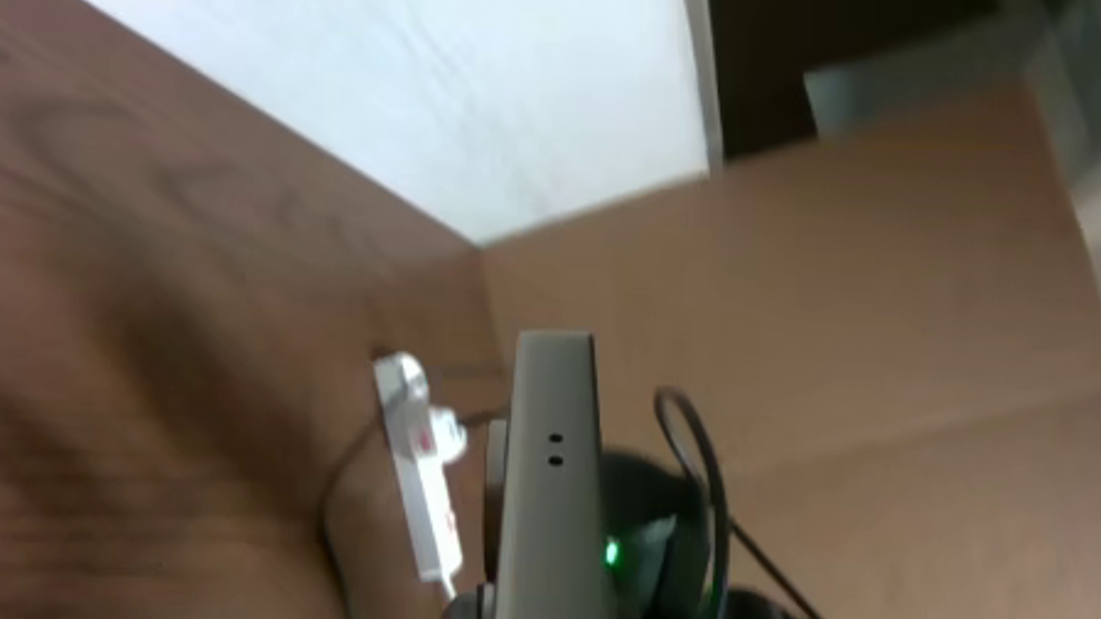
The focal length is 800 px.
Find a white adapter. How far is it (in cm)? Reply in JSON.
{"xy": [426, 438], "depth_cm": 72.1}
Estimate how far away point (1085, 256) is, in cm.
97.4
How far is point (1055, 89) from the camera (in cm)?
306.7
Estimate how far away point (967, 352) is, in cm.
100.4
